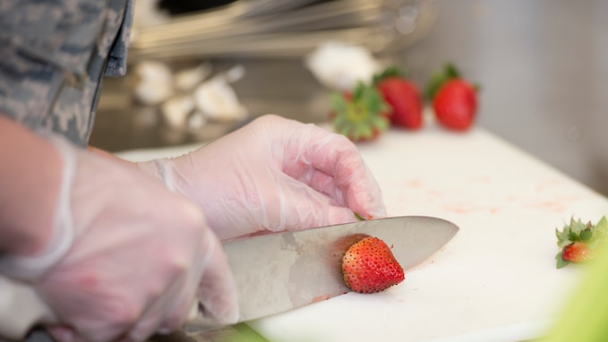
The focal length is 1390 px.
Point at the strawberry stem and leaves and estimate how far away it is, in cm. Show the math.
Position in the image: (359, 113)
Opposite edges: (330, 101), (389, 123)
Apparent span = √((389 - 330)² + (123 - 101)²) = 63 px
True span ≈ 5.1 cm
Depth = focal length · true span / apparent span = 1390 · 5.1 / 63 = 112.5 cm
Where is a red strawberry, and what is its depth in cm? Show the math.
Position in the image: (453, 99)
Opposite edges: (446, 64), (464, 130)
Apparent span = √((464 - 446)² + (130 - 64)²) = 68 px
True span ≈ 5.6 cm
Depth = focal length · true span / apparent span = 1390 · 5.6 / 68 = 114.5 cm
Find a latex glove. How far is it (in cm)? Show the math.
Position in the image: (273, 178)
Opposite edges: (139, 164), (375, 182)
Apparent span = √((375 - 139)² + (182 - 164)²) = 237 px
True span ≈ 15.8 cm
Depth = focal length · true span / apparent span = 1390 · 15.8 / 237 = 92.7 cm
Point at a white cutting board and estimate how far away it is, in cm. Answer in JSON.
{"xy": [464, 270], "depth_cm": 92.2}
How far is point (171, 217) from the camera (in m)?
0.759
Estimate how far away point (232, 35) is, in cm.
139.7
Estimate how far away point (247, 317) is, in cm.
85.1
